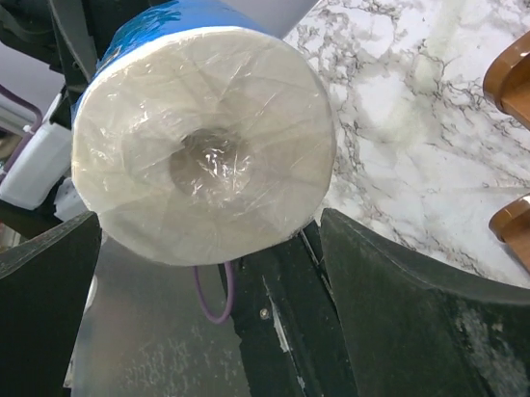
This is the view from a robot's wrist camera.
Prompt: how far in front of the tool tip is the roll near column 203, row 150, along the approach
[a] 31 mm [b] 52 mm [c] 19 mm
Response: c

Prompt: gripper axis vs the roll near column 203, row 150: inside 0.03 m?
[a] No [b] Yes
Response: b

